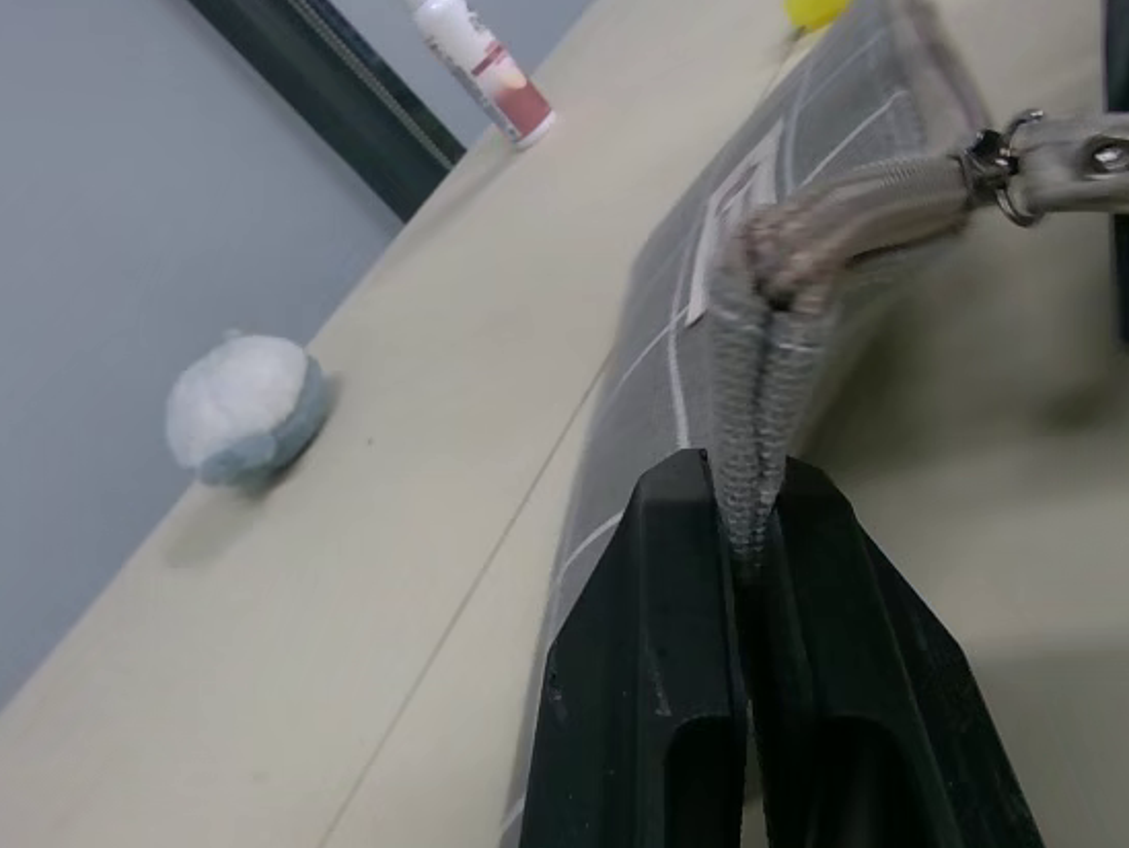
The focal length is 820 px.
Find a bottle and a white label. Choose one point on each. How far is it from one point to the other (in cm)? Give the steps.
Bottle: at (449, 23), depth ≈ 52.0 cm
White label: at (751, 186), depth ≈ 18.8 cm
Gap in the image plane ≈ 24.8 cm
Depth gap = 52.0 - 18.8 = 33.2 cm
Distance = √(gap in the image plane² + depth gap²) = √(24.8² + 33.2²) = 41.4 cm
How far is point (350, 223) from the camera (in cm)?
93.6
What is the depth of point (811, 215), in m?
0.072
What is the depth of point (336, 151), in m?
0.938
